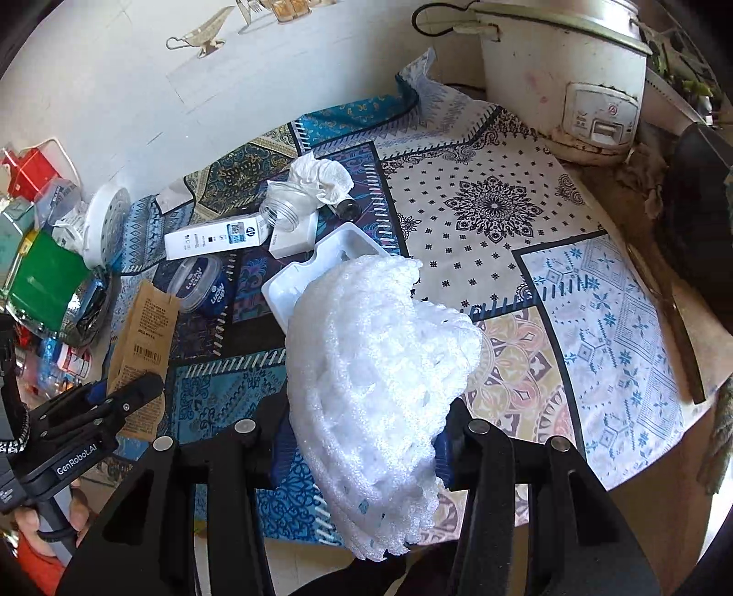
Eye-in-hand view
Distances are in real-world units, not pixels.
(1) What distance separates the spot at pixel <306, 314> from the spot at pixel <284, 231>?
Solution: 239 mm.
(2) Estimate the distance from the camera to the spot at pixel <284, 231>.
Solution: 310 mm.
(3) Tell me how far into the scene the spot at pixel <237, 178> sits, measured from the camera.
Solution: 459 mm.
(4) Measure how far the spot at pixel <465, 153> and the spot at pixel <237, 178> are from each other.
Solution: 396 mm.
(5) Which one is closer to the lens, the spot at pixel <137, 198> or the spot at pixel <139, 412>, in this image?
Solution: The spot at pixel <139, 412>.
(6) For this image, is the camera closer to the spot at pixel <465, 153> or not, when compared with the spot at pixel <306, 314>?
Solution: No.
